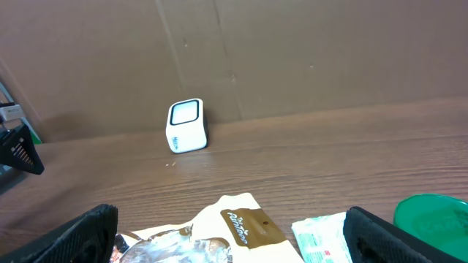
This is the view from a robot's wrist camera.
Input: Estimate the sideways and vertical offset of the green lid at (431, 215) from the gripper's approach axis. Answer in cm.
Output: right: 15.7, then down: 6.6
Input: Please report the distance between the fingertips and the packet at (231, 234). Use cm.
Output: 20.4
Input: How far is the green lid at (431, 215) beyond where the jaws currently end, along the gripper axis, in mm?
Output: 70
